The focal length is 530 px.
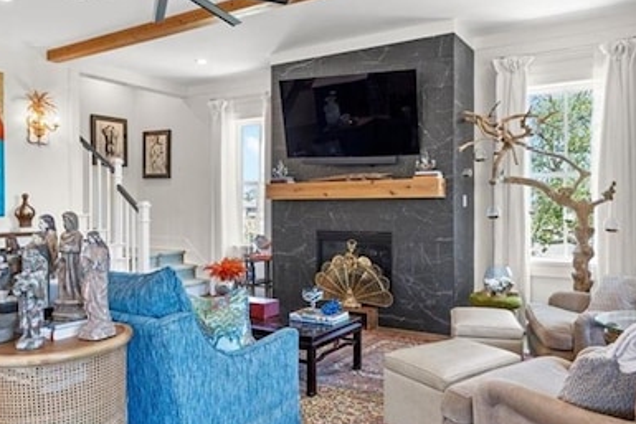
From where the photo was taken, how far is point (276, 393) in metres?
2.67

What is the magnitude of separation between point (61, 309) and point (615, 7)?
4.89 meters

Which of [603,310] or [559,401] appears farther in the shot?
[603,310]

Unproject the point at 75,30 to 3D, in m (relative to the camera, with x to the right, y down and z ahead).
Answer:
(-2.40, -1.80, 5.29)

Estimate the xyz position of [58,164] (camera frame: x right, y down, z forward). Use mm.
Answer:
(-2918, -540, 6019)

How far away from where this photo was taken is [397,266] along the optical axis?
17.4 feet

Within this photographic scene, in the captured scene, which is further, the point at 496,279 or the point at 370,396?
the point at 496,279

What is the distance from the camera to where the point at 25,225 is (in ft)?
18.4

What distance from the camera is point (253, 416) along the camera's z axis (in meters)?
2.51

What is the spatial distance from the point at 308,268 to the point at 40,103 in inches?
135

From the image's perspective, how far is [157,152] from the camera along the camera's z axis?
312 inches

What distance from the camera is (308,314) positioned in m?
3.80

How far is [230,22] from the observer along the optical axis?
360cm

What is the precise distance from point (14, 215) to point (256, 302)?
321cm

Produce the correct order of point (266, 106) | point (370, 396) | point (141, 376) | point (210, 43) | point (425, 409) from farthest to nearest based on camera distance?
point (266, 106) > point (210, 43) > point (370, 396) > point (425, 409) > point (141, 376)

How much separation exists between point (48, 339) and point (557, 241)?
4.67 m

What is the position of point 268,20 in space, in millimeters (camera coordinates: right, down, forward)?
(-461, -1785, 4955)

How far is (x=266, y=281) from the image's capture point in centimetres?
649

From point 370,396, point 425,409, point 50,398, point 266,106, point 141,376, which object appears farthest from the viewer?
point 266,106

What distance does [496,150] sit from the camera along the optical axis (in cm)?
530

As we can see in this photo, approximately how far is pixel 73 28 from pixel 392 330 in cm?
431

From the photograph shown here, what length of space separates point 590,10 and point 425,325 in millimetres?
3229
